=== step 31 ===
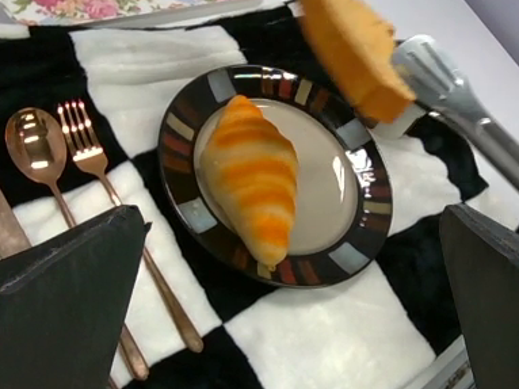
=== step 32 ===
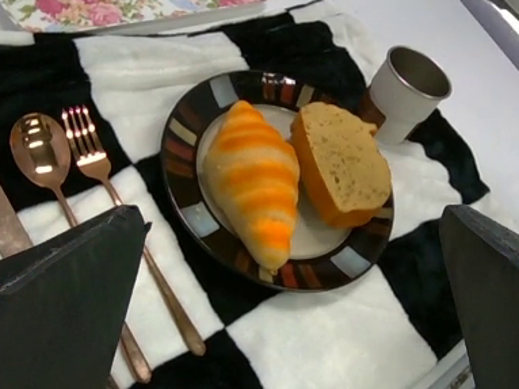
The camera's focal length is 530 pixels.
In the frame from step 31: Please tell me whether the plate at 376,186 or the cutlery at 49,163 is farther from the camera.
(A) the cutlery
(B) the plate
B
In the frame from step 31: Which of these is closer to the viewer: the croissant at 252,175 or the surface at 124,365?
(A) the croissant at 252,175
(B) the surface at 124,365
B
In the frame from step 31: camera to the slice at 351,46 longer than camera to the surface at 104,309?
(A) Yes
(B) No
A
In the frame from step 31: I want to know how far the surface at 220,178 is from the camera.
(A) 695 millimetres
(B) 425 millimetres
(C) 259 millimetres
B
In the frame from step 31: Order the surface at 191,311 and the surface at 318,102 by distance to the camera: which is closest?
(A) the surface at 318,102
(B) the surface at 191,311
B
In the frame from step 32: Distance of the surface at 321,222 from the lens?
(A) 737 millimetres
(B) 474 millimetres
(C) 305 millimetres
B
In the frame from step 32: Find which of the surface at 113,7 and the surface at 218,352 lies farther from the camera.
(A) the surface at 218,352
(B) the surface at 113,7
B
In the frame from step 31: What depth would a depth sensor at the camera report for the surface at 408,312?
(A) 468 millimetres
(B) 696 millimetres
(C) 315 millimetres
A
